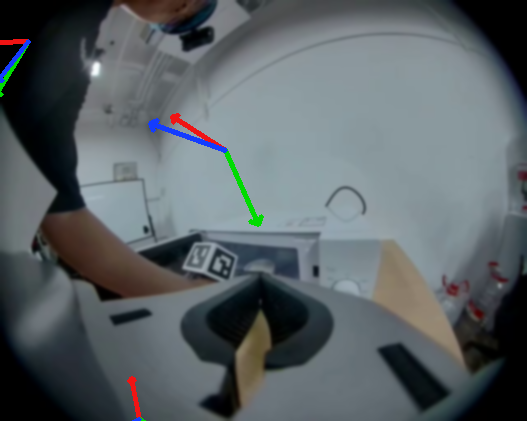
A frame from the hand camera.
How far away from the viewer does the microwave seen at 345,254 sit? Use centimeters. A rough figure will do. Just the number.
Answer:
13
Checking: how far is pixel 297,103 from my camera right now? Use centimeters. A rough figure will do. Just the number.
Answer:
60
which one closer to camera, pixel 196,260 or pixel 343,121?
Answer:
pixel 196,260
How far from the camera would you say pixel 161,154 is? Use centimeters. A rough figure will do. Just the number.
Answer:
179
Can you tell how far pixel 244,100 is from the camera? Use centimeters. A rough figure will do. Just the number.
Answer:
78
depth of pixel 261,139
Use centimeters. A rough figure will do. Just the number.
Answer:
77
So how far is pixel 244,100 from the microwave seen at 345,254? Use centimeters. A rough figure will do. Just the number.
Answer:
115
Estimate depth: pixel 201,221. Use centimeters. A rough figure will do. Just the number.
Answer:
133
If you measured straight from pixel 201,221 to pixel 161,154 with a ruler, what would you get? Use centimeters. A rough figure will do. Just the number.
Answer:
173
